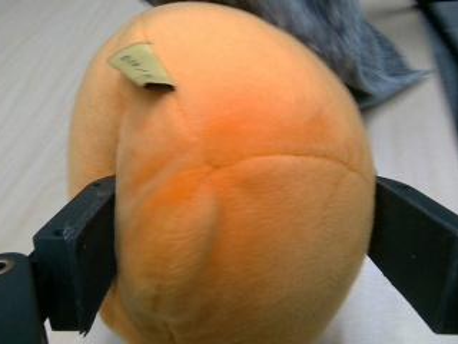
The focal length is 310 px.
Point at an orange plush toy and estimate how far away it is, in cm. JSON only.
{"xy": [216, 118], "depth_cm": 7.0}
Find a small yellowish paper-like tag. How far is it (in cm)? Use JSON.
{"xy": [136, 60], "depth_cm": 7.8}
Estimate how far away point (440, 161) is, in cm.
17.1
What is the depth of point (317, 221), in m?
0.07
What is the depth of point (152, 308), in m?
0.07
